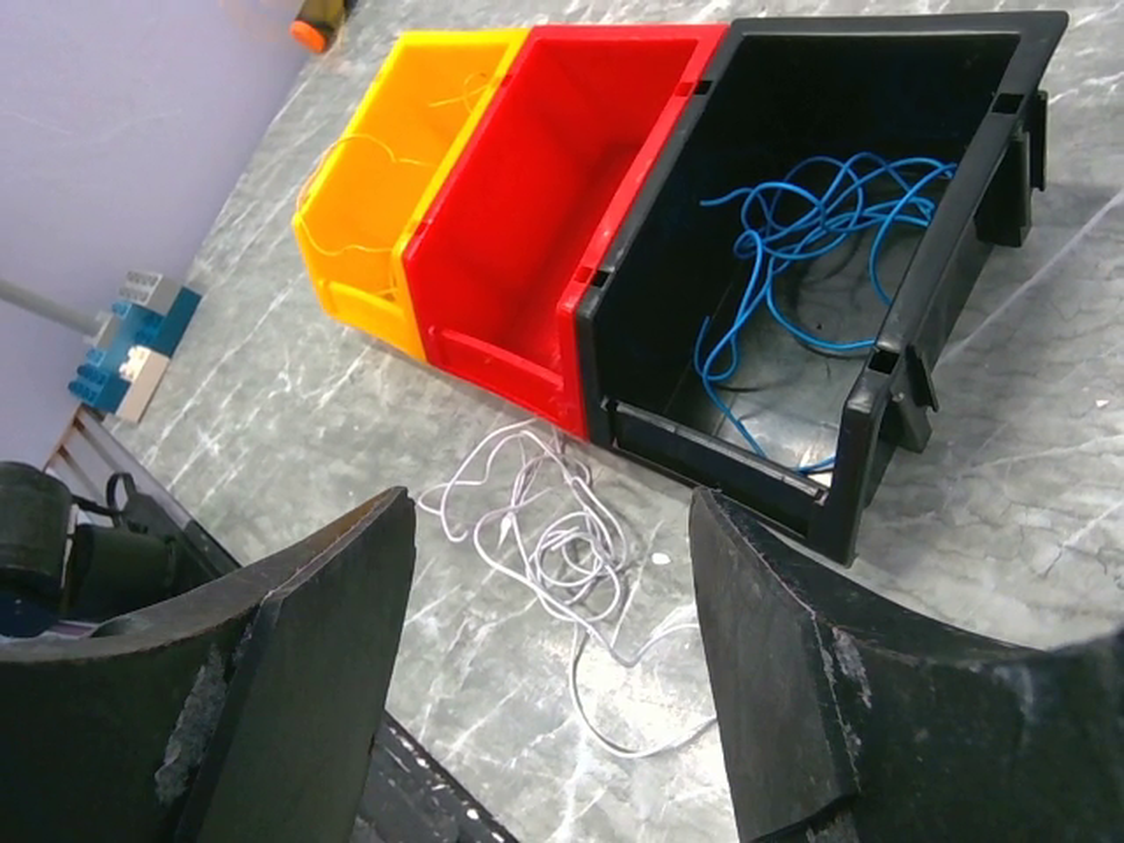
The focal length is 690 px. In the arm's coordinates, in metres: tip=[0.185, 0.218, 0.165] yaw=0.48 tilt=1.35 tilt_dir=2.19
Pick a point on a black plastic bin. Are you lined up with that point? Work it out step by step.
Black plastic bin: at (942, 86)
Where the gripper would land if it went straight down: (783, 608)
Error right in the picture ≈ 0.098 m
Error up in the picture ≈ 0.166 m
Picture right, in the arm's axes = (cos(yaw), sin(yaw)) = (cos(0.48), sin(0.48)) = (0.887, 0.462)
Picture up, in the arm's axes = (-sin(yaw), cos(yaw)) = (-0.462, 0.887)
Move = error right × picture right + error up × picture up = 0.098 × (0.887, 0.462) + 0.166 × (-0.462, 0.887) = (0.010, 0.193) m
Target = tip + move = (0.185, 0.218) + (0.010, 0.193) = (0.195, 0.411) m
Distance to move = √(0.010² + 0.193²) = 0.193 m
Lined up (within 0.02 m)? 0.193 ≥ 0.02, so no
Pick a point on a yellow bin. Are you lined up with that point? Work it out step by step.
Yellow bin: at (369, 194)
Where the gripper would land if it went straight down: (783, 608)
Error right in the picture ≈ -0.208 m
Error up in the picture ≈ 0.261 m
Picture right, in the arm's axes = (cos(yaw), sin(yaw)) = (cos(0.48), sin(0.48)) = (0.887, 0.462)
Picture up, in the arm's axes = (-sin(yaw), cos(yaw)) = (-0.462, 0.887)
Move = error right × picture right + error up × picture up = -0.208 × (0.887, 0.462) + 0.261 × (-0.462, 0.887) = (-0.305, 0.135) m
Target = tip + move = (0.185, 0.218) + (-0.305, 0.135) = (-0.120, 0.353) m
Distance to move = √((-0.305)² + 0.135²) = 0.334 m
Lined up (within 0.02 m)? 0.334 ≥ 0.02, so no
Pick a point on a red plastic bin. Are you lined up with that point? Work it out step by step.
Red plastic bin: at (513, 237)
Where the gripper would land if it went straight down: (783, 608)
Error right in the picture ≈ -0.113 m
Error up in the picture ≈ 0.204 m
Picture right, in the arm's axes = (cos(yaw), sin(yaw)) = (cos(0.48), sin(0.48)) = (0.887, 0.462)
Picture up, in the arm's axes = (-sin(yaw), cos(yaw)) = (-0.462, 0.887)
Move = error right × picture right + error up × picture up = -0.113 × (0.887, 0.462) + 0.204 × (-0.462, 0.887) = (-0.194, 0.129) m
Target = tip + move = (0.185, 0.218) + (-0.194, 0.129) = (-0.009, 0.347) m
Distance to move = √((-0.194)² + 0.129²) = 0.233 m
Lined up (within 0.02 m)? 0.233 ≥ 0.02, so no
